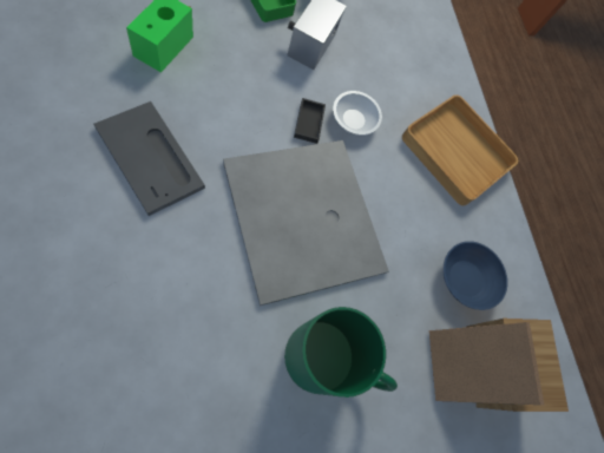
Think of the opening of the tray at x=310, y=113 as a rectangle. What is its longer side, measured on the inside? 63 mm
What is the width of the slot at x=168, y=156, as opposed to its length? 22 mm
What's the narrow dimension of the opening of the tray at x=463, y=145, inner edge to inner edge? 129 mm
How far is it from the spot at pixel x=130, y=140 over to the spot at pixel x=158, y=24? 176 mm
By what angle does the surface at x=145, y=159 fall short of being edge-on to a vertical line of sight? 90 degrees
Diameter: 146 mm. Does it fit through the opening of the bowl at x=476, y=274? No
